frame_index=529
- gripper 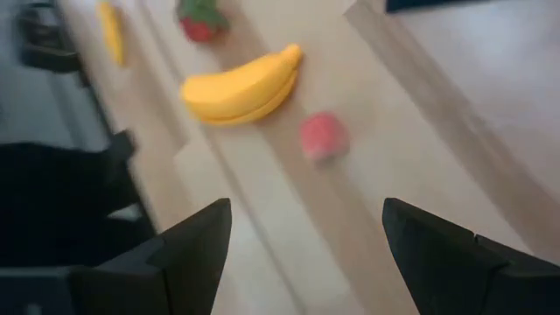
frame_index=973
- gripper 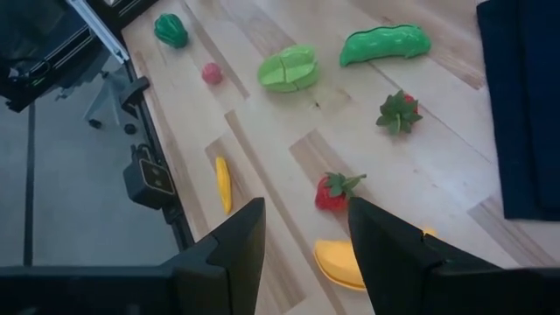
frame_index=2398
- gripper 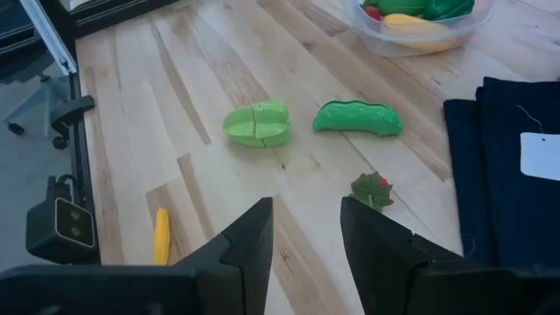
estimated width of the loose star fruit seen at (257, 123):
4.5 cm
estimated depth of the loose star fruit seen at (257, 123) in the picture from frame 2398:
29.3 cm
